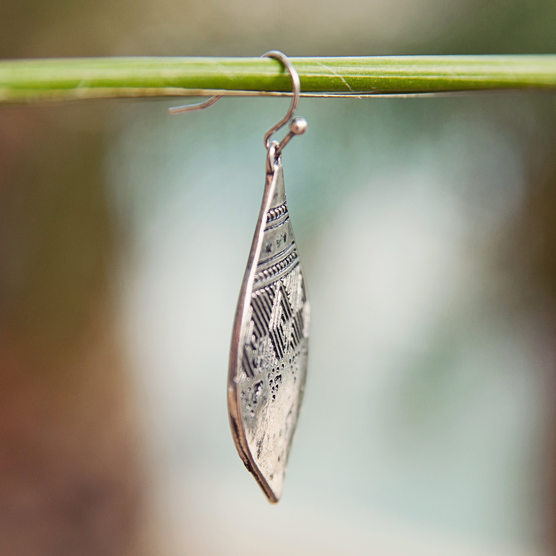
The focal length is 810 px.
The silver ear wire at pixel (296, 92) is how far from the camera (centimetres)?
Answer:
9.8
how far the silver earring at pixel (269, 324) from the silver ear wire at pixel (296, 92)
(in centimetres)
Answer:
3.0
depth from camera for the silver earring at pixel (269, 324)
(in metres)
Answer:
0.107
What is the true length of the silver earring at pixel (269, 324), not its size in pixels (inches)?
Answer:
2.3
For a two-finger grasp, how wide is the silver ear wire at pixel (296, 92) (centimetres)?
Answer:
1.3
